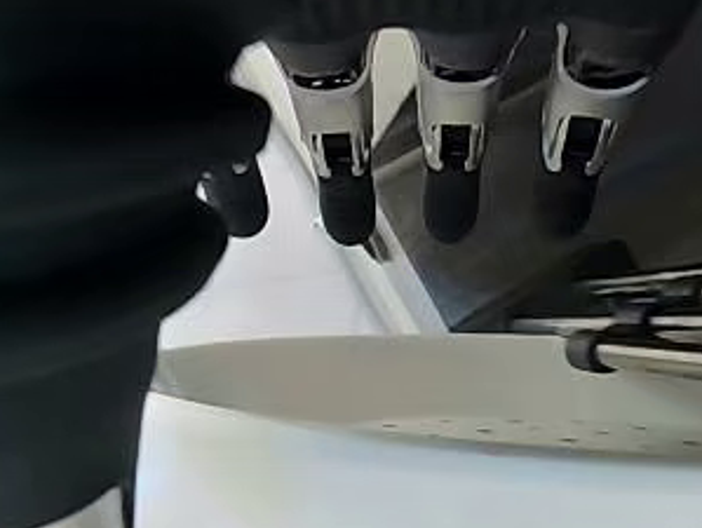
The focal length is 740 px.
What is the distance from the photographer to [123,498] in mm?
76

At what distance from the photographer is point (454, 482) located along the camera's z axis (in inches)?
3.98

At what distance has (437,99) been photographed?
167 mm

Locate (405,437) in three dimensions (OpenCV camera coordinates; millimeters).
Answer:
(8, 25, 104)

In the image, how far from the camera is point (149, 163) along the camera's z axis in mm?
59

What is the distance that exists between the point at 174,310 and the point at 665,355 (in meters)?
0.110

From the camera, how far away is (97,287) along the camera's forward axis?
0.202 ft

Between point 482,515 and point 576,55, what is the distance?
0.085 metres

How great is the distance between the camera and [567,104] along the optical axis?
162mm

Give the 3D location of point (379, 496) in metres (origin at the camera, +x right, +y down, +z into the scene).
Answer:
(0.004, 0.034, 0.106)

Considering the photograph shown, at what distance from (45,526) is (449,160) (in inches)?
5.62

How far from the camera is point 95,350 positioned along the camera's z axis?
6.4 centimetres

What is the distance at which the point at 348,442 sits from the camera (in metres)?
0.105

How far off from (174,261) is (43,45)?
0.021m

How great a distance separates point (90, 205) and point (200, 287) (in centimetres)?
1.7

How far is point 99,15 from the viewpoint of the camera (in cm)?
5.4

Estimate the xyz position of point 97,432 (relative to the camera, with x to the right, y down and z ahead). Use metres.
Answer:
(-0.023, 0.016, 0.068)
